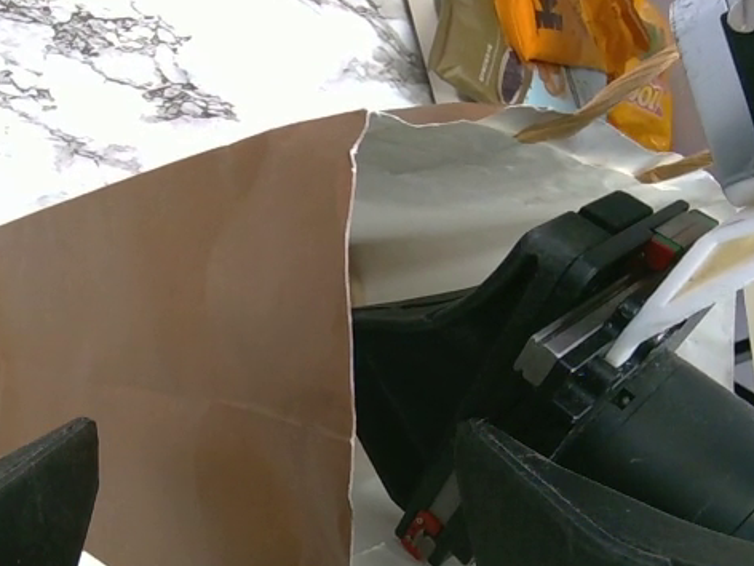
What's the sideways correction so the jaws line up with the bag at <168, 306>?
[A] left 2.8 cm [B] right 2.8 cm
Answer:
[A]
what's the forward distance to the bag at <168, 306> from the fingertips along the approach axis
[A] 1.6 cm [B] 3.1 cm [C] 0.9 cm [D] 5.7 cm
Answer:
[B]
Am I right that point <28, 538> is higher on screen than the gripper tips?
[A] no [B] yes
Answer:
[A]
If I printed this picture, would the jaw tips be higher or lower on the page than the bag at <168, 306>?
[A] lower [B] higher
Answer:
[A]
